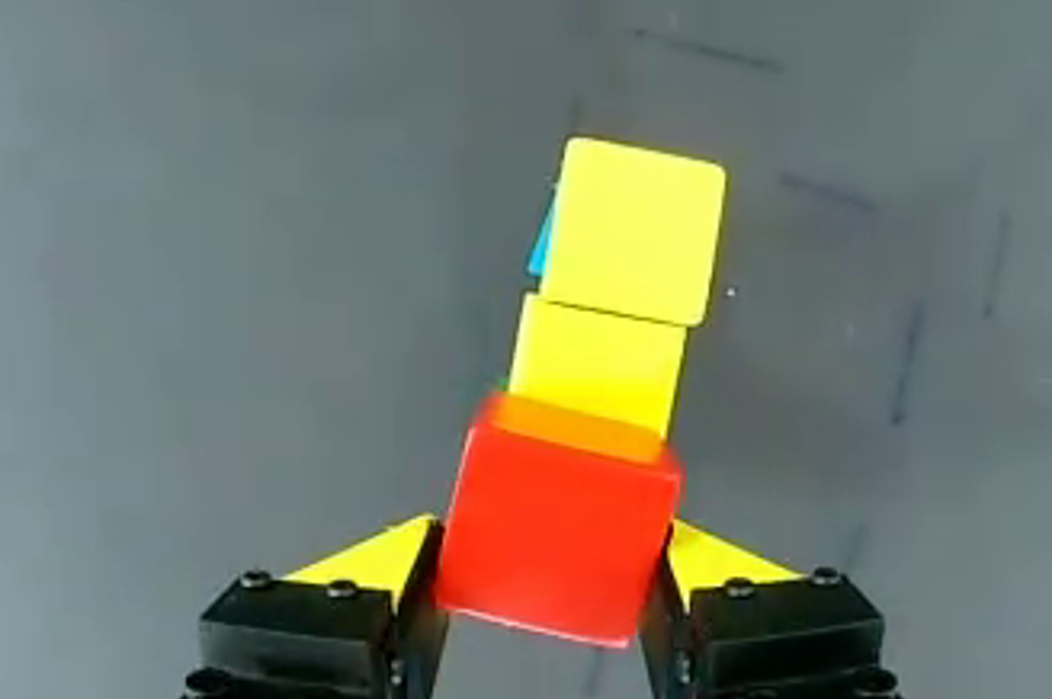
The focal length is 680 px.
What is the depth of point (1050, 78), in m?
0.21
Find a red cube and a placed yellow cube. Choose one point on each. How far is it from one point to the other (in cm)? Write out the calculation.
Red cube: pixel (562, 495), depth ≈ 8.9 cm
Placed yellow cube: pixel (633, 213), depth ≈ 12.1 cm
Offset across the image ≈ 4.3 cm
Depth offset = 12.1 - 8.9 = 3.2 cm
Total distance = sqrt(offset across the image^2 + depth offset^2) = sqrt(4.3^2 + 3.2^2) = 5.4 cm
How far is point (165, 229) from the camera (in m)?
0.20
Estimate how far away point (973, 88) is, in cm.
21.2
